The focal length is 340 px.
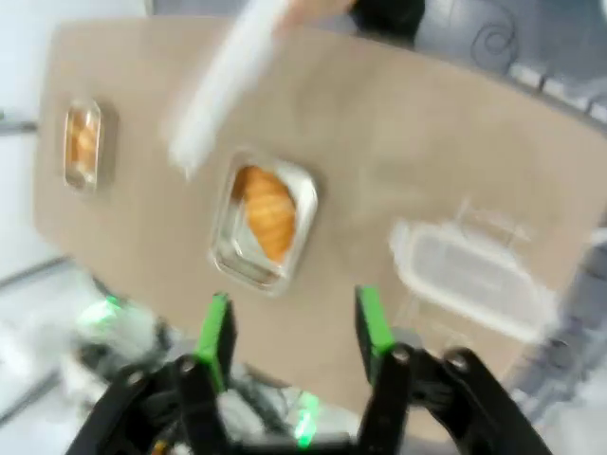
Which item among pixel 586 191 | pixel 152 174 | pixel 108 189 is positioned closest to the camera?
pixel 586 191

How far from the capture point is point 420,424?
1.777ft

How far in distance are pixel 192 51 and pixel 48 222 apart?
0.624 meters

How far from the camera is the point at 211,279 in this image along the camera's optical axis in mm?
595

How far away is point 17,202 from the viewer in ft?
3.519

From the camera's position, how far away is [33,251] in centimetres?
118.4

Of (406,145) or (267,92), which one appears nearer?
(406,145)

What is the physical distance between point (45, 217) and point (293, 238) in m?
0.733

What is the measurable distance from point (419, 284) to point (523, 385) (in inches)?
60.68

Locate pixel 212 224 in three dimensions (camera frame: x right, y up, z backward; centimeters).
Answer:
(-15.1, 1.6, -56.4)

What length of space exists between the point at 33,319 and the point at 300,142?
35.91 inches

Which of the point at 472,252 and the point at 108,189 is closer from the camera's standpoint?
the point at 472,252

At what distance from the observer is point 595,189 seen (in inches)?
13.76

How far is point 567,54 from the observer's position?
0.915m

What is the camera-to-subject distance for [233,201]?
20.79 inches

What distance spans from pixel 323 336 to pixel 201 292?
238 mm

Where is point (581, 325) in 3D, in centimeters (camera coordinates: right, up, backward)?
(126.0, -41.6, -115.8)

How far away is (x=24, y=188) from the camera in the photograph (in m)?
1.091

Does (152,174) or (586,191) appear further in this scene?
(152,174)

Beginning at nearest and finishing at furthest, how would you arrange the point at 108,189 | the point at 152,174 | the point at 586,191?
the point at 586,191 < the point at 152,174 < the point at 108,189

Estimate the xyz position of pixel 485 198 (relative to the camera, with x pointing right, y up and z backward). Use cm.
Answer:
(24.0, 4.7, -41.2)

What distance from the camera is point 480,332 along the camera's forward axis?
1.505ft

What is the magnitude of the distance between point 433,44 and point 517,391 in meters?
1.605
